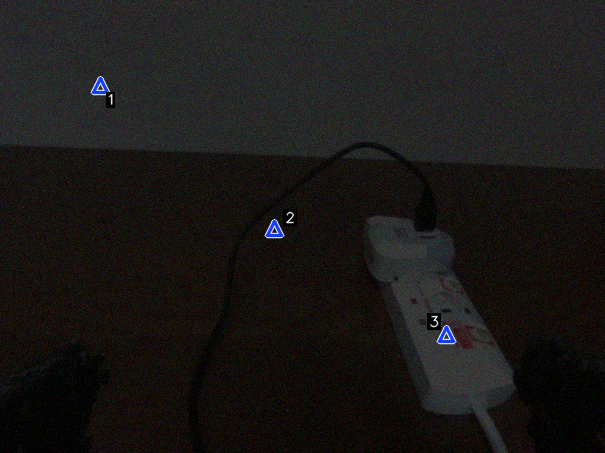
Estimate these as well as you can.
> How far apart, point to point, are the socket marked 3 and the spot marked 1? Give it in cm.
50.9
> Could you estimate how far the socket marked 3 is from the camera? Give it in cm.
29.9
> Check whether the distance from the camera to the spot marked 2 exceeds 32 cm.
yes
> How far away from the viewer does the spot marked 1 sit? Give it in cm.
54.7
